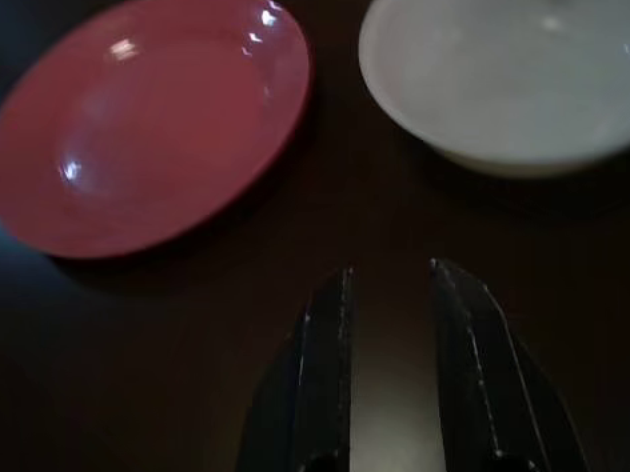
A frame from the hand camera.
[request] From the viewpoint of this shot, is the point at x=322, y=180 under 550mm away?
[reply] yes
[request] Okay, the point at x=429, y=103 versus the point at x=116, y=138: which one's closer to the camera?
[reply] the point at x=429, y=103
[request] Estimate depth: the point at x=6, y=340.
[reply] about 272mm
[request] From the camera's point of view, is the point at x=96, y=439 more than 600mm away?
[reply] no
